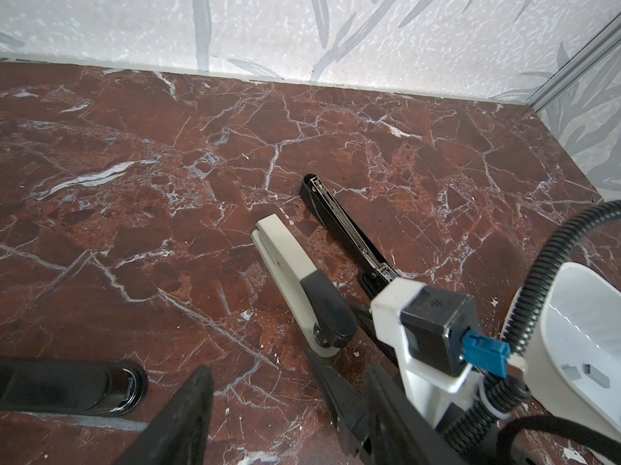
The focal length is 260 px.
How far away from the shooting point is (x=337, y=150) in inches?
16.41

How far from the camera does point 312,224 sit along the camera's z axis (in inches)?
13.45

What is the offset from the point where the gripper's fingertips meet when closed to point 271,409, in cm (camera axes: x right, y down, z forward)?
(-2.7, 10.2, 14.5)

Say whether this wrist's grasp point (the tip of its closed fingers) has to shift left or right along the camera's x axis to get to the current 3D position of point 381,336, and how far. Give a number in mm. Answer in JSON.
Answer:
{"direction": "right", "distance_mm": 51}

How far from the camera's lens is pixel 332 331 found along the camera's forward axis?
0.755ft

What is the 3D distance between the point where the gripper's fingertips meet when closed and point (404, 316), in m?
0.08

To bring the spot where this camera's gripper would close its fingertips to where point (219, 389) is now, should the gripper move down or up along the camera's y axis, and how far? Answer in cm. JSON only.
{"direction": "down", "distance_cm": 8.3}

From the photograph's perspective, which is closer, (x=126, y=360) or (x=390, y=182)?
(x=126, y=360)

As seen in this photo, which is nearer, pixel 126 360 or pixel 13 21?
pixel 126 360

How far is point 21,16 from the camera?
1.026ft

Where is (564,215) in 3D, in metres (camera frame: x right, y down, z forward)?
(0.457, -0.030, 0.515)

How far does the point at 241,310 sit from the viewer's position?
269 mm

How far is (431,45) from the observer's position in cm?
52.2

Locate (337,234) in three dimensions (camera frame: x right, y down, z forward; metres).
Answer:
(0.032, 0.002, 0.329)

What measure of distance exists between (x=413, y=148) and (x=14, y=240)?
1.795 ft

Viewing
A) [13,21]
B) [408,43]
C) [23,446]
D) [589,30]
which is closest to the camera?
[23,446]

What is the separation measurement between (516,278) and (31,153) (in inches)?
25.45

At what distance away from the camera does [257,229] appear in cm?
29.8

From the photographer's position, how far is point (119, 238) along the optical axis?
0.26 meters

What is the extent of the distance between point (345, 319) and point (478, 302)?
0.23 metres

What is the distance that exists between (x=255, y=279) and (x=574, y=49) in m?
0.84

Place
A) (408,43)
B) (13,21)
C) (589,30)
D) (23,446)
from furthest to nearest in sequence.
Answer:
(589,30) → (408,43) → (13,21) → (23,446)

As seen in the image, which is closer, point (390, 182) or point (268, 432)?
point (268, 432)

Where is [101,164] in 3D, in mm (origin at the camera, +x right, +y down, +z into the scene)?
(-249, -76, 290)

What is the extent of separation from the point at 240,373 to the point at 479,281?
13.21 inches

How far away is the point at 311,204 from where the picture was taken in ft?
1.11

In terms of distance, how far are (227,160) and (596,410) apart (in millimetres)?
458
